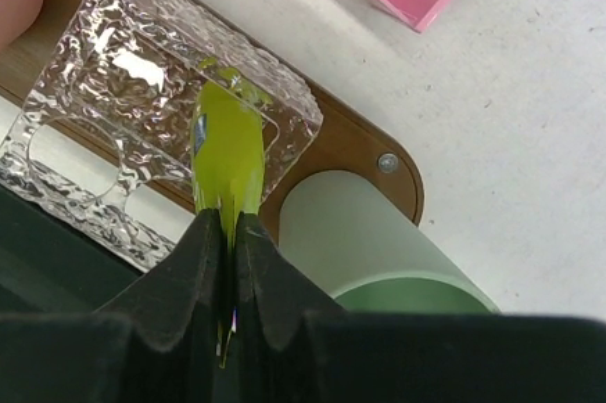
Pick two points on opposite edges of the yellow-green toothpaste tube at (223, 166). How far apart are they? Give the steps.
True span ≈ 2.1 cm
Edge pixels: (192, 166), (264, 166)
Span in the image = 264 - 192 = 72 px
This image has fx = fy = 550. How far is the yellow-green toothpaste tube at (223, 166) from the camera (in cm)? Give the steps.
Distance from the camera = focal length * true span / span in the image = 550 * 2.1 / 72 = 16.0 cm
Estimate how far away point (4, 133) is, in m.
0.327
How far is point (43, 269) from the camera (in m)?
0.360
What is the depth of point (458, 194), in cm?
34.2
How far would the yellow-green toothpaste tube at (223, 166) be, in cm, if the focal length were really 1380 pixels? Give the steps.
Distance from the camera = focal length * true span / span in the image = 1380 * 2.1 / 72 = 40.2 cm
